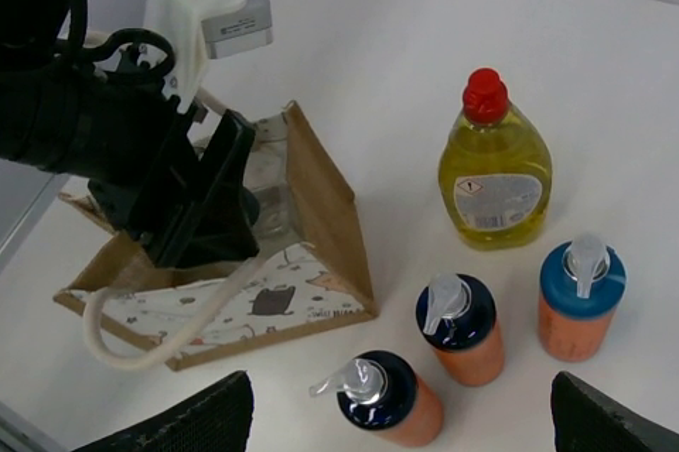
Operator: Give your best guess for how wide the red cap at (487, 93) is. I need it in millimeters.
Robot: around 28 mm
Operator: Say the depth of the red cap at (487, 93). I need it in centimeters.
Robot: around 34.8 cm
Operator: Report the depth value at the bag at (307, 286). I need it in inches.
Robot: around 18.7 in
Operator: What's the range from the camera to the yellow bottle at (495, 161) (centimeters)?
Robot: around 40.4 cm
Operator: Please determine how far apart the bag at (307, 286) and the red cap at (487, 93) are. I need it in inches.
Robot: around 8.6 in
